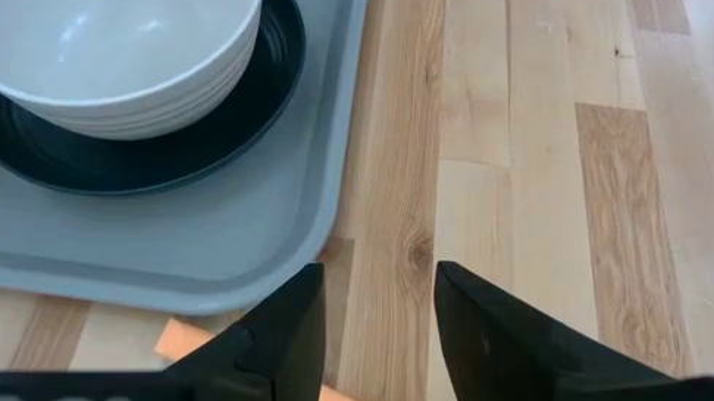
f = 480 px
What's the depth of pixel 611,87 in this frame?
The camera is separated from pixel 611,87 by 321 mm.
How far away from the viewer does pixel 312,385 sit?
Looking through the camera, pixel 312,385 is about 83 mm away.
Depth to pixel 707,353, please.
The camera is separated from pixel 707,353 by 246 mm.
